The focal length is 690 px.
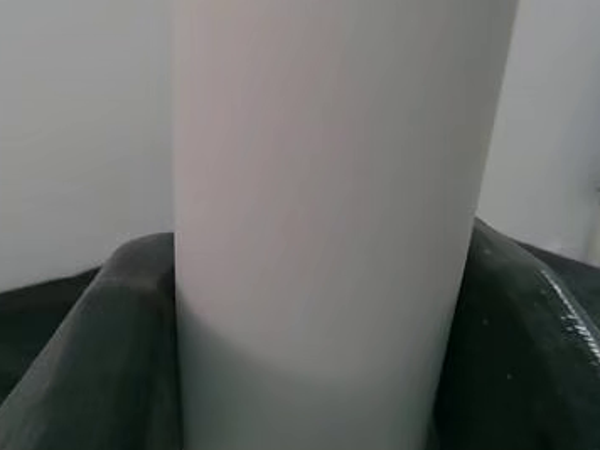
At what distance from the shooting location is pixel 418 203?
6.5 centimetres

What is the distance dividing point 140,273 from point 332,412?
2.5 cm

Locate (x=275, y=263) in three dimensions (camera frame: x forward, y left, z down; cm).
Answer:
(6.5, 0.2, 0.4)

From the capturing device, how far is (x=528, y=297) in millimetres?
72

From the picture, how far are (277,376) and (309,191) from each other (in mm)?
20

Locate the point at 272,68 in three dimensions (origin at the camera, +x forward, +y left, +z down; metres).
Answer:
(0.060, 0.003, -0.014)

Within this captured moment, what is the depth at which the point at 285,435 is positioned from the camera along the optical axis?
72 mm

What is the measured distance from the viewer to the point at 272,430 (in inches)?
2.85

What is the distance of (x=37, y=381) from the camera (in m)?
0.06

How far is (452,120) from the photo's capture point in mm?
64

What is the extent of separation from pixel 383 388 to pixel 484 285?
0.052ft

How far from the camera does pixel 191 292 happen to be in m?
0.07

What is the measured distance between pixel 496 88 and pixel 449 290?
0.070ft

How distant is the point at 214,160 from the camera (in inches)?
2.54

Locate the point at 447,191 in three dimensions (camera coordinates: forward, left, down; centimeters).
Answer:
(6.6, -1.4, -0.3)

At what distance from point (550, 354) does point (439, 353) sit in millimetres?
14

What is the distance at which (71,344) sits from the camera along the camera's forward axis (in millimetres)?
63

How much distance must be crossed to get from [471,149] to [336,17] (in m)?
0.02
